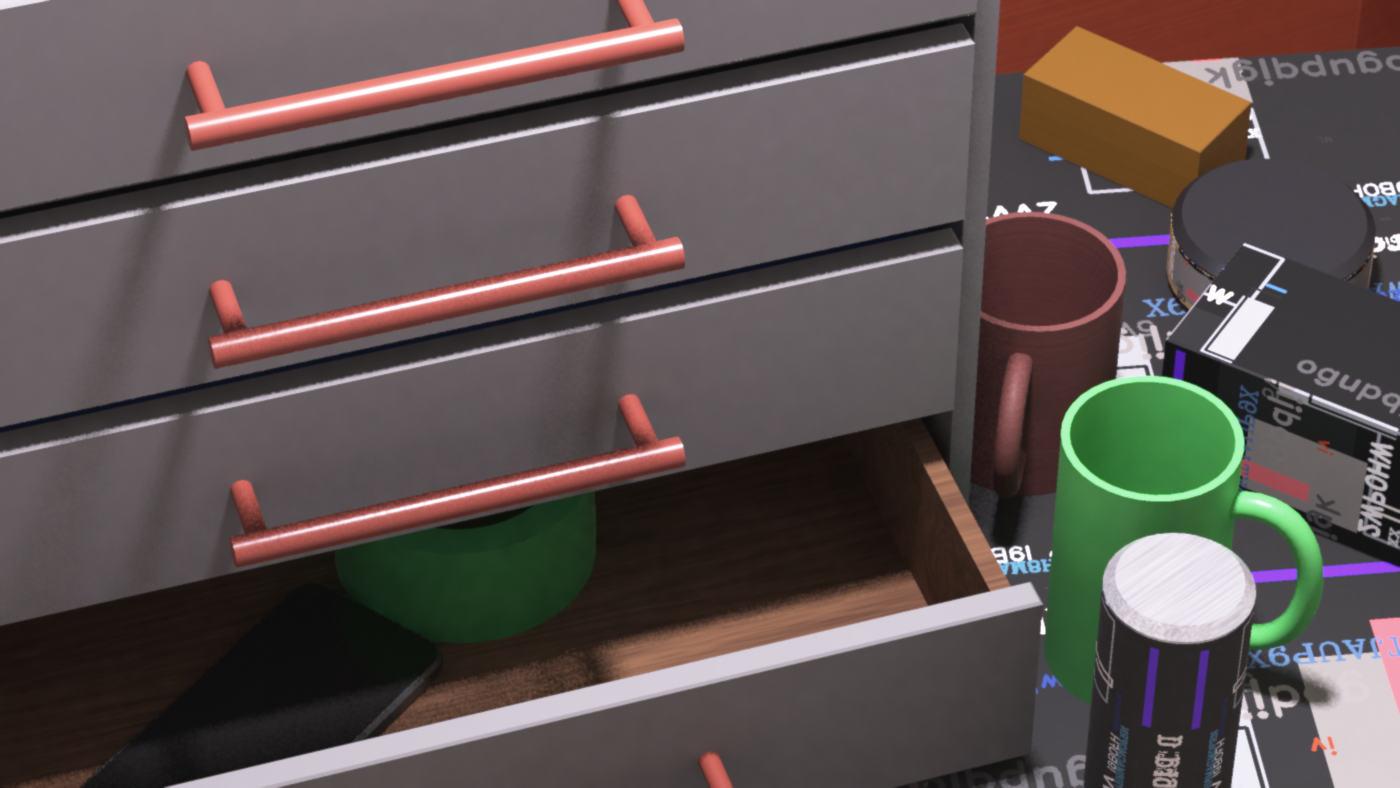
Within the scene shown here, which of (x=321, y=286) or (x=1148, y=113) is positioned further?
(x=1148, y=113)

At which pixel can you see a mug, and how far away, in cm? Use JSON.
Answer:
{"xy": [1153, 458], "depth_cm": 157.2}

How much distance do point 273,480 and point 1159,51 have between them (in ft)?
4.598

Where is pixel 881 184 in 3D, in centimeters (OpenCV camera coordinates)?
(6.4, -7.3, 146.0)

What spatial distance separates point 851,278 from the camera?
148.6 centimetres

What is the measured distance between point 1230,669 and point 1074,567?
0.372 ft

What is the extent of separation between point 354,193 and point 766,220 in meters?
0.154

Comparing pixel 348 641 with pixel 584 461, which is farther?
pixel 348 641

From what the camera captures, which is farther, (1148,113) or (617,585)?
(1148,113)

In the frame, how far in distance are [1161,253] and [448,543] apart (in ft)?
1.242

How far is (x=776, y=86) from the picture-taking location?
1415 mm

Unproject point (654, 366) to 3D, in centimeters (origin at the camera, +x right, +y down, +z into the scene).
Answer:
(-1.6, -1.0, 148.4)

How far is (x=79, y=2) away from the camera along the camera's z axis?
4.266 feet

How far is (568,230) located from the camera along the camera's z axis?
4.685 ft

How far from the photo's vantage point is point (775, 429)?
1.524m

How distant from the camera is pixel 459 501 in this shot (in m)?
1.449

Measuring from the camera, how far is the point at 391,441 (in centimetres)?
146.7

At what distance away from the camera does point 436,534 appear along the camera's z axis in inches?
61.48
